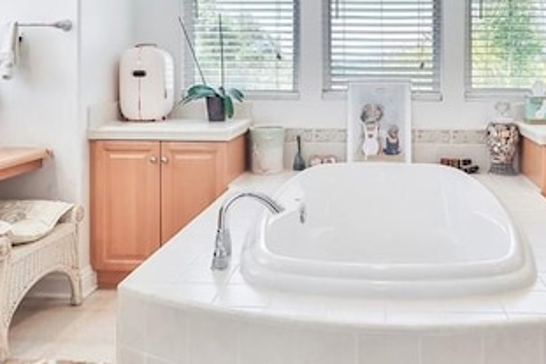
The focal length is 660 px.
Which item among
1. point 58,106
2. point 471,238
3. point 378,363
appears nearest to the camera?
point 378,363

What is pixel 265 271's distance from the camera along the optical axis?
177 centimetres

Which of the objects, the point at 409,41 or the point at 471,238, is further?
the point at 409,41

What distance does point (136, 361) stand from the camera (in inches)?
68.5

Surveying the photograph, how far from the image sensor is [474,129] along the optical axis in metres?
3.59

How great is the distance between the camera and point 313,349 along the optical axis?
152cm

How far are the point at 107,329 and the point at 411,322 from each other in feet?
5.94

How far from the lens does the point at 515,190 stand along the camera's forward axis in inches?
118

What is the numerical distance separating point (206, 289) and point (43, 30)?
2024 millimetres

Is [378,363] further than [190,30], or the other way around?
[190,30]

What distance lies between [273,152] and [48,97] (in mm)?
1145

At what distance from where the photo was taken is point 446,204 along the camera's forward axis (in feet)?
9.60

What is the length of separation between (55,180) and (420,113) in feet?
6.35

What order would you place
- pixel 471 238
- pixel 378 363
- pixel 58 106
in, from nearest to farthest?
pixel 378 363
pixel 471 238
pixel 58 106

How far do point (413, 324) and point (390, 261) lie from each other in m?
1.38

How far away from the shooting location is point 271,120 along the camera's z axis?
3.78 meters

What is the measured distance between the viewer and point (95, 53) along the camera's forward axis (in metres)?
3.39

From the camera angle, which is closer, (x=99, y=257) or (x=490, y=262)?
(x=490, y=262)

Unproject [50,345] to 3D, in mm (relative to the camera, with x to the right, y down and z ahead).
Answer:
(-885, 649, 2817)

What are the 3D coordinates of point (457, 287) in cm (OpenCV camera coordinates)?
(46, 26, 164)

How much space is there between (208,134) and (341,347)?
191 centimetres

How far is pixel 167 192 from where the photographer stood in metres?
3.35

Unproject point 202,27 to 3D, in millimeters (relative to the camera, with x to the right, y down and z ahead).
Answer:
(-398, -891, 3815)
